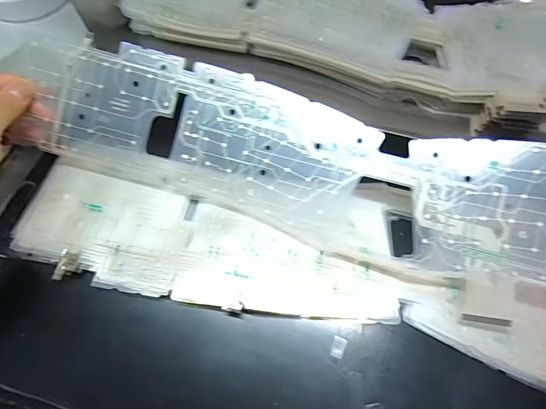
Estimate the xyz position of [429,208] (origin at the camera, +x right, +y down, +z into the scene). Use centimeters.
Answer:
(11.6, 0.3, 26.1)

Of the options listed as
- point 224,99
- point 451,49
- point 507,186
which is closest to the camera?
point 507,186

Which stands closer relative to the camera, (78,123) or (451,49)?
(78,123)

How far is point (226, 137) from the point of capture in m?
0.29

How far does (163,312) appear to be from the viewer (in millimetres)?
274

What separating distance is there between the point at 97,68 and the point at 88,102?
28mm

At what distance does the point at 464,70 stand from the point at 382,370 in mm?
276

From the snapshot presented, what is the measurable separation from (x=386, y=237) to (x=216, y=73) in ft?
0.63

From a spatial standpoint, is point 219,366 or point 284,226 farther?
point 284,226

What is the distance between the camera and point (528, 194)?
0.24 meters

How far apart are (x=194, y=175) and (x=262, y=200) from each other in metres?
0.06

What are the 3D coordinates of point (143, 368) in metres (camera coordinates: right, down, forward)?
(-0.092, 0.116, 0.263)

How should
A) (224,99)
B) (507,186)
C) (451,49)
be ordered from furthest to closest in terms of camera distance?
1. (451,49)
2. (224,99)
3. (507,186)

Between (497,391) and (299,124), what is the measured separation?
0.24 m

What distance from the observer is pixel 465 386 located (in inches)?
9.92

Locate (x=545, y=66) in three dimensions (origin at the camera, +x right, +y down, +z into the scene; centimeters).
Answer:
(25.3, -12.8, 32.2)

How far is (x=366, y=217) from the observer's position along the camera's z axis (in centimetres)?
29.7

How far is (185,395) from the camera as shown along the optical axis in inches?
10.03

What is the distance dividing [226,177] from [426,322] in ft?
0.62

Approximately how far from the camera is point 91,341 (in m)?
0.27

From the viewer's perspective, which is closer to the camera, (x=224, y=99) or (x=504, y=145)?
(x=504, y=145)

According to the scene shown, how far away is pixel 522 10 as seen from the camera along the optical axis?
0.35 metres

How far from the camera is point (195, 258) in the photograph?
0.28 meters
